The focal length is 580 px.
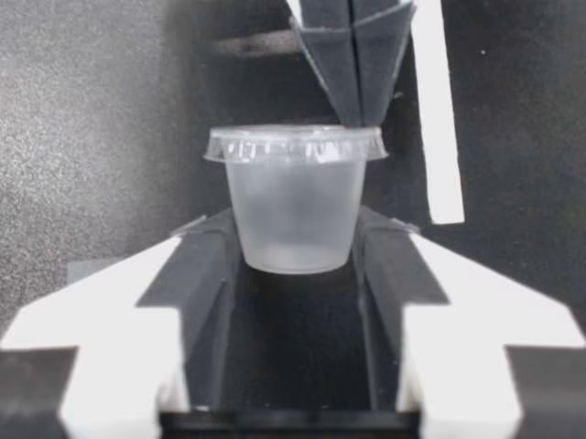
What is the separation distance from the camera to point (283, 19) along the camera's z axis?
18.1 centimetres

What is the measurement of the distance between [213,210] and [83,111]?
58mm

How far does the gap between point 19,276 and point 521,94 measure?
159 mm

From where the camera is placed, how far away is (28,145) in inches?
7.51

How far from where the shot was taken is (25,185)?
0.19m

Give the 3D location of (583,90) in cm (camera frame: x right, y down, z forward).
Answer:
(8.1, -3.8, 16.0)

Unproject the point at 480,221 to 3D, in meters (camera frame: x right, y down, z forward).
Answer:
(0.052, -0.002, 0.159)

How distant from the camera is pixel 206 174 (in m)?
0.18

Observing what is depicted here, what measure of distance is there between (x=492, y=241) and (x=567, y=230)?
0.02m

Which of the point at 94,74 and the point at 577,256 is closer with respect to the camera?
the point at 577,256

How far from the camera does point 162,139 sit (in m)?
0.18

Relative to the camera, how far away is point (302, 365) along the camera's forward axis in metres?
0.16

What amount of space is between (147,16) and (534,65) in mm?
121

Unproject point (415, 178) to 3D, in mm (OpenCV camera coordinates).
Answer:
(35, -14, 164)

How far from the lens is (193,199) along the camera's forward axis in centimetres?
17.5

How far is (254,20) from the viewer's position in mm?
183

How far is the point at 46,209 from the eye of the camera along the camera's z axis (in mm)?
185

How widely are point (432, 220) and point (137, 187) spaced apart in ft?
0.29

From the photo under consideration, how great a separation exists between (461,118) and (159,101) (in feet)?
0.30

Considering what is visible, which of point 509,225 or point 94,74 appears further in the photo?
point 94,74
